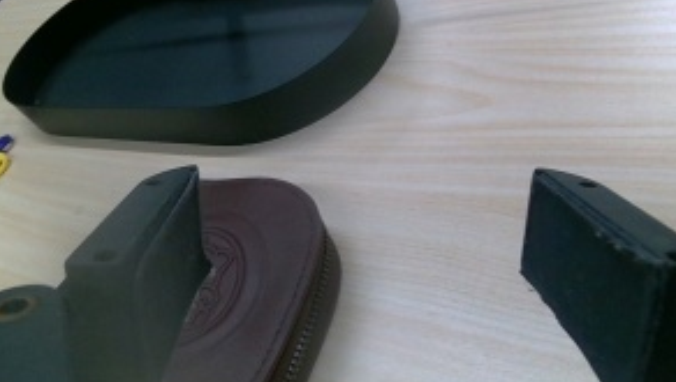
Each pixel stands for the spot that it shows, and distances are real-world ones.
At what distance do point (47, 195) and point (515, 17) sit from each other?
280 mm

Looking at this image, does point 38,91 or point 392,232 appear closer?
point 392,232

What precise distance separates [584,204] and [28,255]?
277 mm

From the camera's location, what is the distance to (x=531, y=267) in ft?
0.341

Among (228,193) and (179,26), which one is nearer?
(228,193)

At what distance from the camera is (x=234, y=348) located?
0.162 meters

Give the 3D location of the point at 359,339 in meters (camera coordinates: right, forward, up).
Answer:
(0.008, 0.179, -0.052)

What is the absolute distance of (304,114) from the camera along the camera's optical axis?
0.247 metres

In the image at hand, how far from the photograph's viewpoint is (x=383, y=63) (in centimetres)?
26.1

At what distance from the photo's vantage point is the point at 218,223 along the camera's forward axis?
19.7cm

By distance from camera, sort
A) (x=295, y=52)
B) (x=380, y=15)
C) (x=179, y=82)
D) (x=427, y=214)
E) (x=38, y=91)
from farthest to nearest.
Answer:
(x=38, y=91), (x=179, y=82), (x=295, y=52), (x=380, y=15), (x=427, y=214)

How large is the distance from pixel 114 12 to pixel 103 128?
0.167m

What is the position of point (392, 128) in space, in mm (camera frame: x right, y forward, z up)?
(25, 233, 29)

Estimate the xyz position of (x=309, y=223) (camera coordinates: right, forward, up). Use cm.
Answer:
(-1.1, 18.5, -1.2)

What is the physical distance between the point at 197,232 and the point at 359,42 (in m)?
0.165

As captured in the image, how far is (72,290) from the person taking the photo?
6.8cm

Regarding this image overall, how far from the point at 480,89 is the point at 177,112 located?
0.149 metres

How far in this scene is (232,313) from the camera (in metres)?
0.170

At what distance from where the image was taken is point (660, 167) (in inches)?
7.08

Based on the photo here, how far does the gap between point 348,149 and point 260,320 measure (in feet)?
0.319

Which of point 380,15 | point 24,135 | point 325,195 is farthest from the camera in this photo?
point 24,135

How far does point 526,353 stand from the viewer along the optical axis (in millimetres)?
160

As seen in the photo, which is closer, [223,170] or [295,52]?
[223,170]
